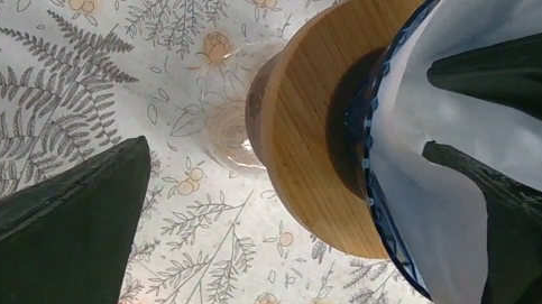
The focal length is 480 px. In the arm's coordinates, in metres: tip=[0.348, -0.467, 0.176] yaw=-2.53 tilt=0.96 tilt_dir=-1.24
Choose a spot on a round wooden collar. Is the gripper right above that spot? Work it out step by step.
Round wooden collar: pixel (308, 146)
Where the gripper would land: (267, 151)
Offset right in the picture ~ 0.014 m
Offset up in the picture ~ 0.001 m
Picture right, in the arm's axes = (cos(yaw), sin(yaw)) = (cos(-2.53), sin(-2.53)) = (-0.819, -0.574)
Picture up, in the arm's axes = (-sin(yaw), cos(yaw)) = (0.574, -0.819)
Move = offset right * picture right + offset up * picture up = 0.014 * (-0.819, -0.574) + 0.001 * (0.574, -0.819) = (-0.011, -0.009) m
New position = tip + move = (0.348, -0.467) + (-0.011, -0.009) = (0.337, -0.476) m
Distance to move = sqrt((-0.011)**2 + (-0.009)**2) = 0.014 m
Lined up (within 0.02 m)? 0.014 < 0.02, so yes
